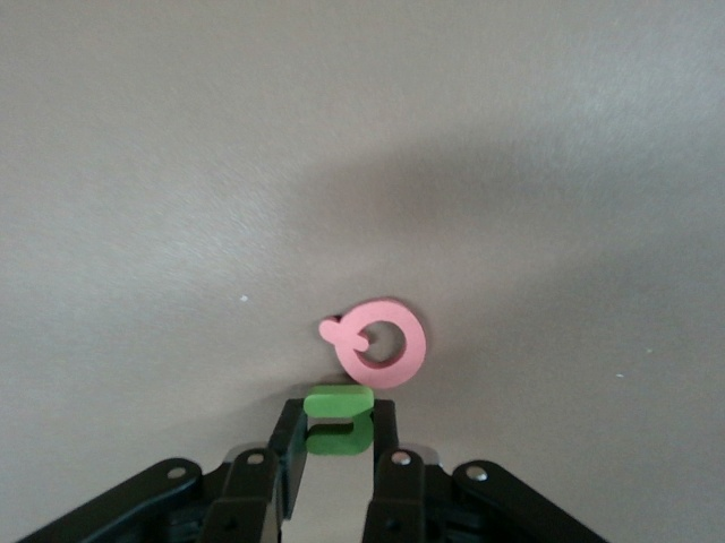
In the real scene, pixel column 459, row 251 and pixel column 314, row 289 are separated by 5.5cm, point to point.
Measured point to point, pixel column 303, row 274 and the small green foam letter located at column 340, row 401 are 4.7cm apart.
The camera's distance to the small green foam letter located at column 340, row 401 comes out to 15.3cm.
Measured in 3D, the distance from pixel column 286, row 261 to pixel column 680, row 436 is 16.5cm.
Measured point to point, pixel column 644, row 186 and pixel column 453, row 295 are 7.7cm apart.
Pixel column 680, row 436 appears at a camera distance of 16.8cm.
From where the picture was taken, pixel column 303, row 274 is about 16.1cm away.
